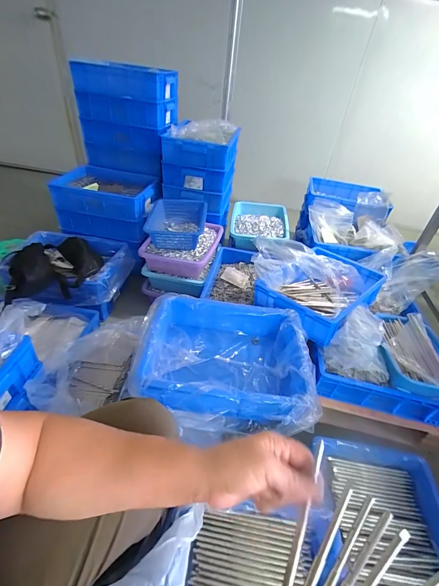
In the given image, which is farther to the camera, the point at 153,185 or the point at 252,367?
the point at 153,185

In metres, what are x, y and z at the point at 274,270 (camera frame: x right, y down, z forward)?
(0.190, -0.079, 0.988)

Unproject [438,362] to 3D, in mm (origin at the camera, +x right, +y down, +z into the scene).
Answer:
(655, 207, 851)

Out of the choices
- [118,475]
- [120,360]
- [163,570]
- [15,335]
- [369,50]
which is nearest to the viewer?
[118,475]

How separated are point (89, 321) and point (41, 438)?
2.781 ft

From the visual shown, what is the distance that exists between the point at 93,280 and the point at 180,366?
21.33 inches

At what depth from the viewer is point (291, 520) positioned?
1.960ft

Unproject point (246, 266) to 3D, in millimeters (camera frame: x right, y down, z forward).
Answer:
(128, -123, 1334)

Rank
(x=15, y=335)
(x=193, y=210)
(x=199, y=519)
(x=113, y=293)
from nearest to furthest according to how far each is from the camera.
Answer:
(x=199, y=519) < (x=15, y=335) < (x=113, y=293) < (x=193, y=210)

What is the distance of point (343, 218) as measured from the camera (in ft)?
4.194

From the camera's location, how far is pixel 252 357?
0.851 meters

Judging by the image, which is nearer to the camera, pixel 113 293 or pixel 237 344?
pixel 237 344

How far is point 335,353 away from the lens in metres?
0.851

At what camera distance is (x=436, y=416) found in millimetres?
839

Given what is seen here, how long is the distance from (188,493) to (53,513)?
14.7 cm

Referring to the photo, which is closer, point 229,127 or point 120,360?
point 120,360

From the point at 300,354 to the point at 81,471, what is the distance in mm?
579

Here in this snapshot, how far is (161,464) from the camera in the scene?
0.954 ft

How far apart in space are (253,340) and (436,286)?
58.46 inches

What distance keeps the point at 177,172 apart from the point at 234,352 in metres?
0.886

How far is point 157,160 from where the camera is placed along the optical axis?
135.4cm

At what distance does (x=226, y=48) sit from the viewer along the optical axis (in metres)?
1.440

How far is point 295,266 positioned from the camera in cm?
109.8
